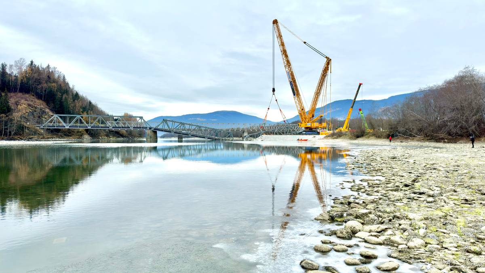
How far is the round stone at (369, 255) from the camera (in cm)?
534.8
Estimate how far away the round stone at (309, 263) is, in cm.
505.5
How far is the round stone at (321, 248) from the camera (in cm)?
577.0
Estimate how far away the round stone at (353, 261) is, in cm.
510.2
